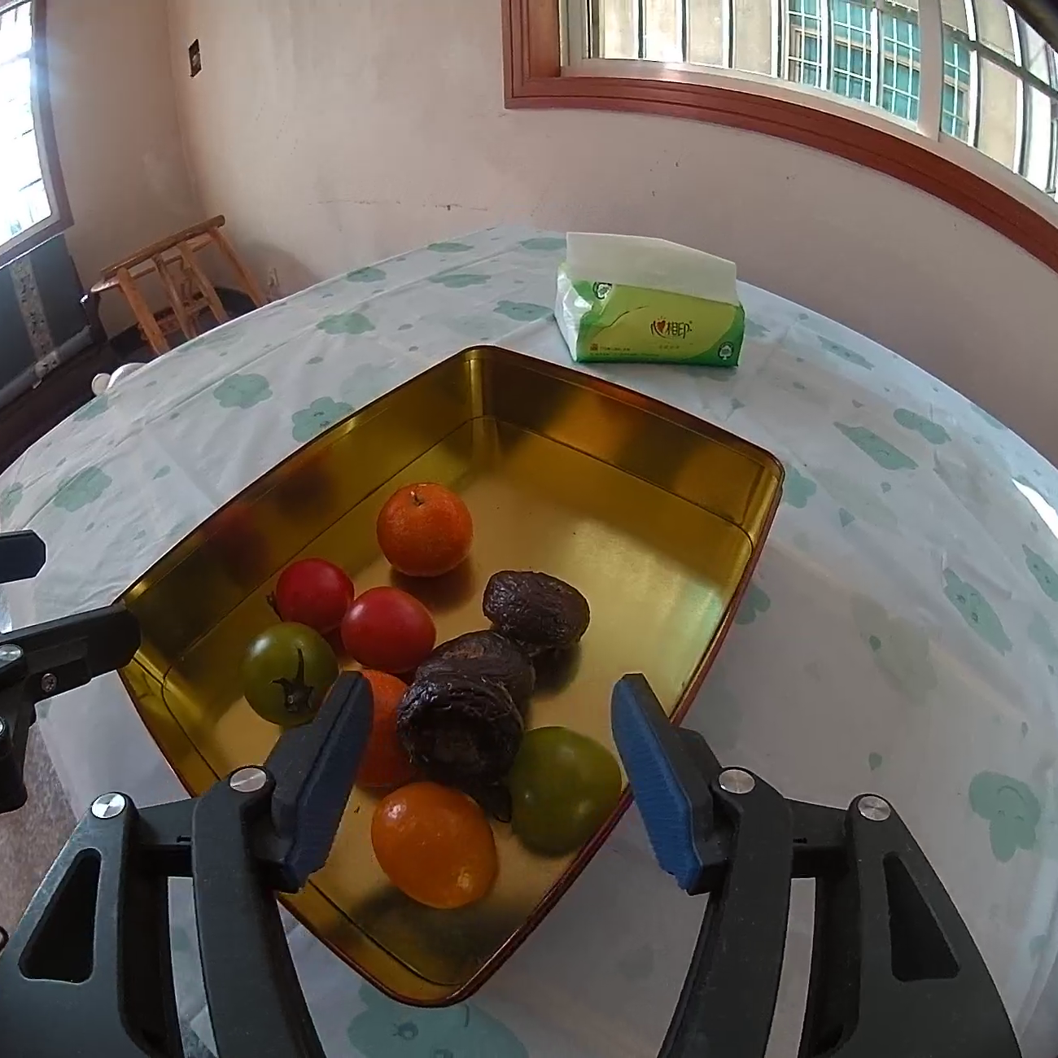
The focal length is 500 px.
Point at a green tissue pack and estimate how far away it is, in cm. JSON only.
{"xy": [630, 295], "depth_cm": 30.6}
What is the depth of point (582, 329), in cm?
32.3
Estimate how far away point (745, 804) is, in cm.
6.5
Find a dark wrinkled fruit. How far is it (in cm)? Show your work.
Location: (457, 725)
Opposite edges: (397, 721), (521, 739)
Span in pixels = √((521 - 397)² + (739 - 721)²) = 125 px
Physical span ≈ 3.3 cm
Distance = focal length · physical span / span in pixels = 500 · 3.3 / 125 = 13.2 cm
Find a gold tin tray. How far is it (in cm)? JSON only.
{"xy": [589, 483], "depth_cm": 25.2}
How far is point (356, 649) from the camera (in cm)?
17.2
